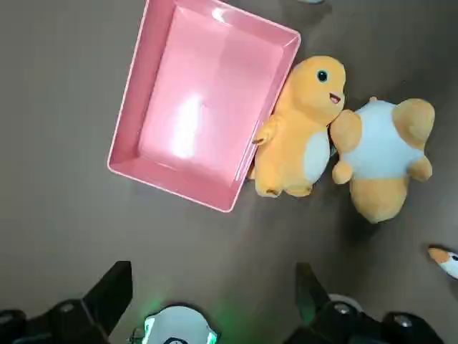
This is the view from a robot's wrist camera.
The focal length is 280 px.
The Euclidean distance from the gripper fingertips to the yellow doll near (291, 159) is 13 inches.
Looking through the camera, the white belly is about 18 inches away.
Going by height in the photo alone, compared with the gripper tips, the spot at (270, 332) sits lower.
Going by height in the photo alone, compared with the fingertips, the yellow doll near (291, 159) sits higher.
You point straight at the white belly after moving 6 inches to the right and 2 inches up.
